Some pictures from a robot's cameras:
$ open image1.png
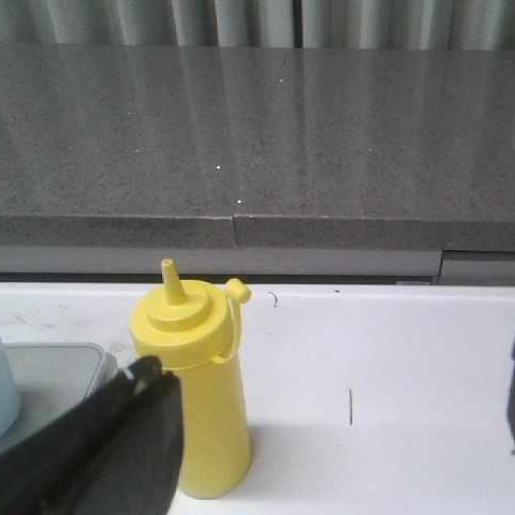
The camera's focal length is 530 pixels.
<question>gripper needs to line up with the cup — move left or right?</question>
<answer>Left</answer>
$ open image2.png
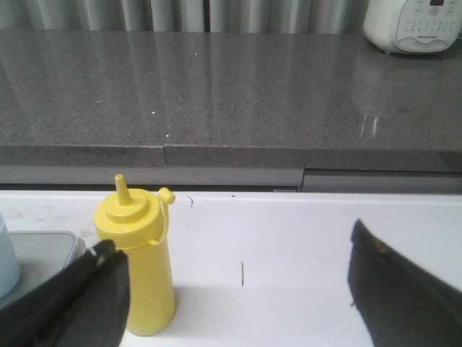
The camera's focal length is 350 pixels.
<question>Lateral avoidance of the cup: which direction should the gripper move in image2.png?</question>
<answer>Right</answer>
